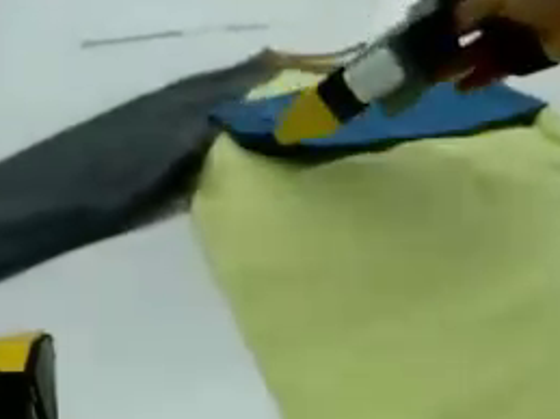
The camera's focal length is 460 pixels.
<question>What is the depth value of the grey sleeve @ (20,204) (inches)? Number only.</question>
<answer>10</answer>
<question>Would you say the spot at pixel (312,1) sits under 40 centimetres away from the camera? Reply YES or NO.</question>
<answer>NO</answer>
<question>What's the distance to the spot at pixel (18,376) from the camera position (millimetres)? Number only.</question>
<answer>84</answer>
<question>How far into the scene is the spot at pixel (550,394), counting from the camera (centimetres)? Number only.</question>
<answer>18</answer>
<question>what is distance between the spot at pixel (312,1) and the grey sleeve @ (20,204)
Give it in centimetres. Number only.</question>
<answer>55</answer>
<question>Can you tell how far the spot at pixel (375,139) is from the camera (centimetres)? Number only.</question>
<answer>33</answer>
